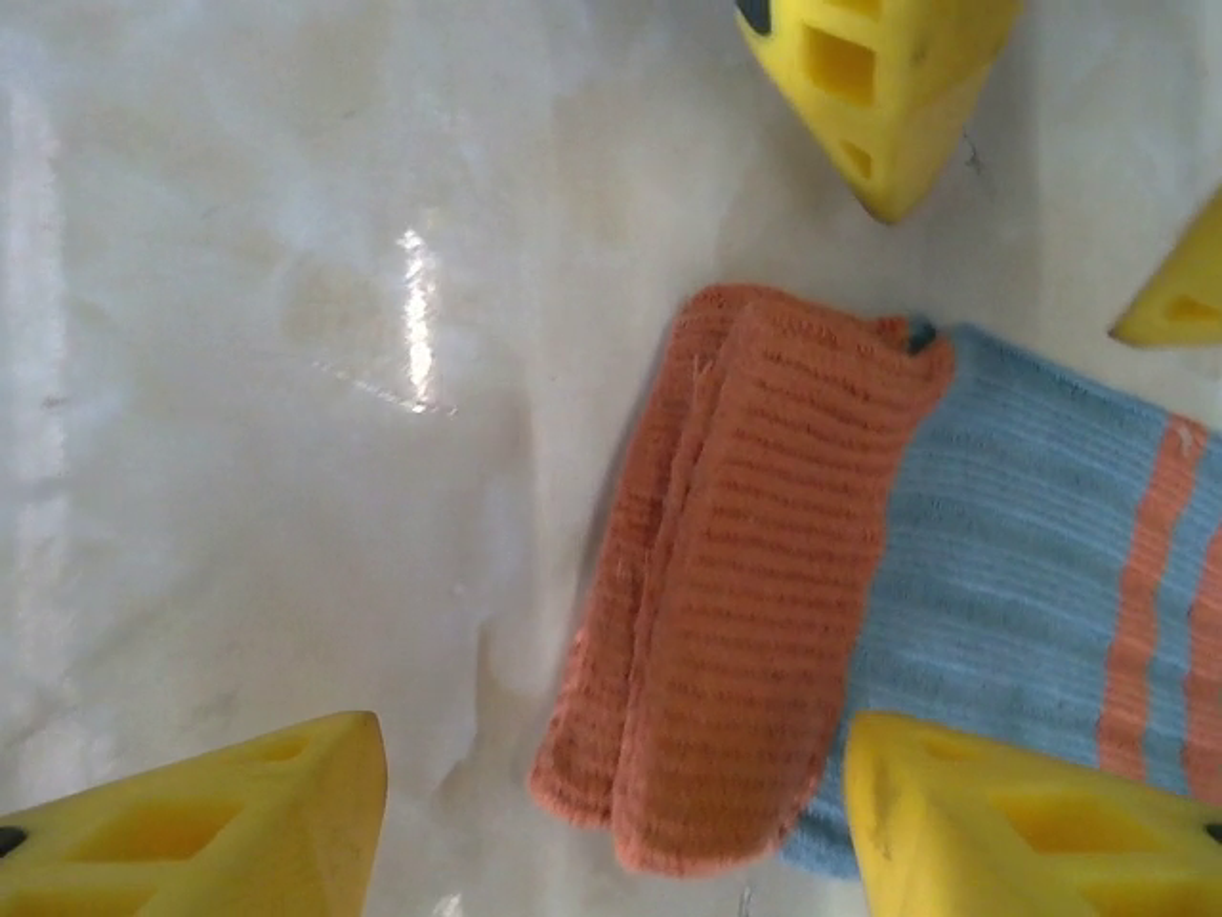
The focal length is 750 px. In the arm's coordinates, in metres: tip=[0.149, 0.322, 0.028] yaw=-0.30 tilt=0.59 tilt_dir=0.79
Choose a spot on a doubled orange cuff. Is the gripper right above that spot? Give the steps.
Doubled orange cuff: at (736, 574)
Going straight down, the gripper lands at: (597, 732)
Offset right in the image ≈ 0.018 m
Offset up in the image ≈ 0.021 m
Image right, in the arm's axes = (cos(yaw), sin(yaw)) = (cos(-0.30), sin(-0.30)) = (0.955, -0.296)
Image up, in the arm's axes = (-sin(yaw), cos(yaw)) = (0.296, 0.955)
Move = offset right × image right + offset up × image up = 0.018 × (0.955, -0.296) + 0.021 × (0.296, 0.955) = (0.023, 0.015) m
New position = tip + move = (0.149, 0.322) + (0.023, 0.015) = (0.172, 0.337) m
Distance to move = √(0.023² + 0.015²) = 0.027 m
Lined up (within 0.02 m)? 0.027 ≥ 0.02, so no
